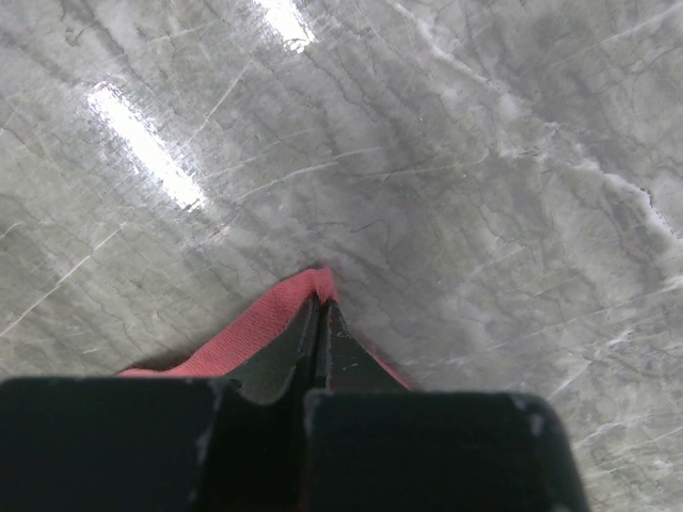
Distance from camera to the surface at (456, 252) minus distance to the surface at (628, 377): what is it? -25 mm.
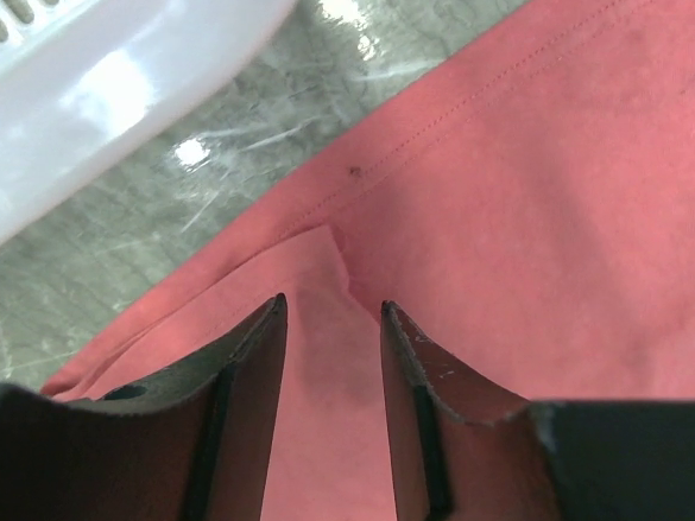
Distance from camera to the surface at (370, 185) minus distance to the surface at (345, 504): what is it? -62 mm.
